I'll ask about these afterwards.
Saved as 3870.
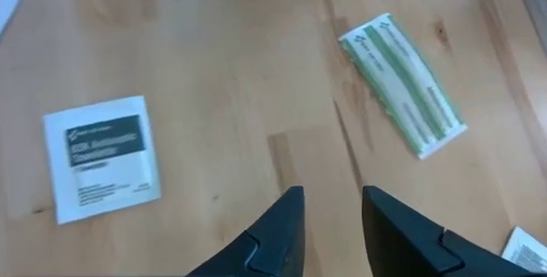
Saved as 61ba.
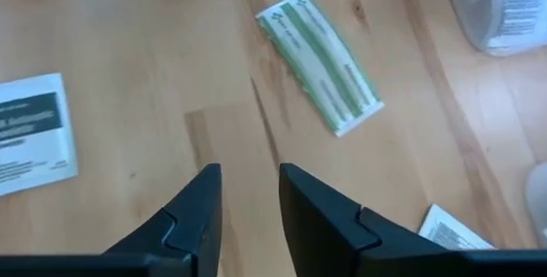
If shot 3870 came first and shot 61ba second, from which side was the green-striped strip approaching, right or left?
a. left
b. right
b.
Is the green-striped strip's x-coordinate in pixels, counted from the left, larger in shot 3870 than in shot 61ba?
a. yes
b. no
a.
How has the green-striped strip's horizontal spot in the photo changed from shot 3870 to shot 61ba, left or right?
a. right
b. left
b.
